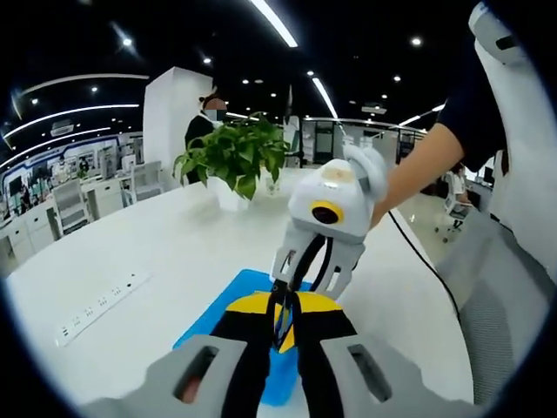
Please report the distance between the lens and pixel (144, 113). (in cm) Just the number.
250.6
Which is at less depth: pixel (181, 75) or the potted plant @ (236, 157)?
potted plant @ (236, 157)
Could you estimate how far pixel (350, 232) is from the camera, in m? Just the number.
0.152
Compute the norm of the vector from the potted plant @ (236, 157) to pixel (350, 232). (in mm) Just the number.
441
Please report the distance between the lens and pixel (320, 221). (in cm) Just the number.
15.2
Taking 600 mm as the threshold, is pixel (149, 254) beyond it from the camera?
No.
